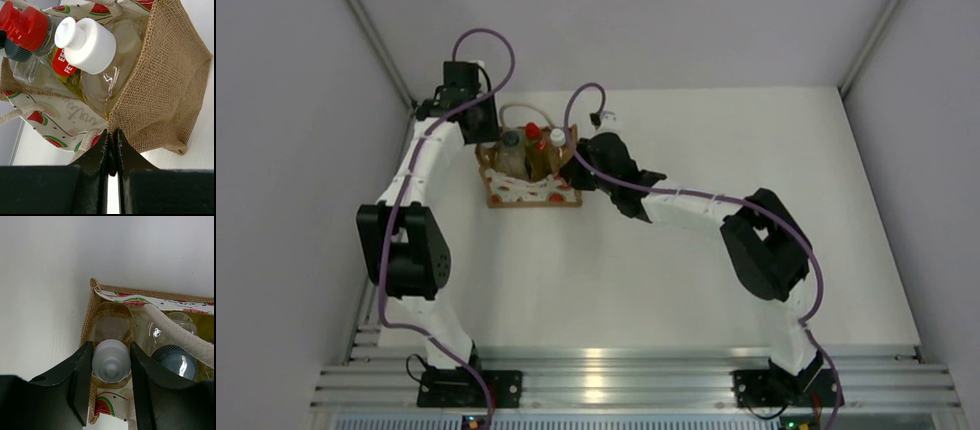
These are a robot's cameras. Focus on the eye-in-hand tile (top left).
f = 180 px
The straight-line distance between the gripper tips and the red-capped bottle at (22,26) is 0.102 metres.
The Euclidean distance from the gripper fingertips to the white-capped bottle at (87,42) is 0.079 metres.
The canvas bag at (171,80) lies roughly 0.065 metres from the fingertips.
